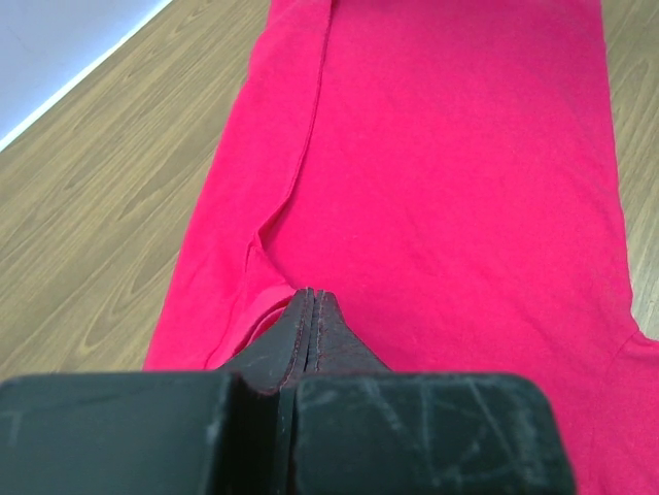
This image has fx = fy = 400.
How far from the camera would you say pixel (298, 52) is?
[A] 28.6 centimeters
[B] 46.4 centimeters
Answer: [B]
I want to know how far pixel (449, 55) is from the camera.
[A] 160.8 centimeters
[B] 81.9 centimeters
[C] 21.3 centimeters
[D] 41.7 centimeters
Answer: [D]
Okay, pixel (152, 217) versus pixel (319, 333): which one's closer to the camera?
[A] pixel (152, 217)
[B] pixel (319, 333)
Answer: [B]
What is the true 3D distance from pixel (298, 52) to pixel (633, 95)?
[A] 61.3 centimeters
[B] 18.8 centimeters
[C] 33.9 centimeters
Answer: [C]
Is the camera closer to pixel (633, 95) than to pixel (420, 54)?
[A] Yes
[B] No
Answer: [A]
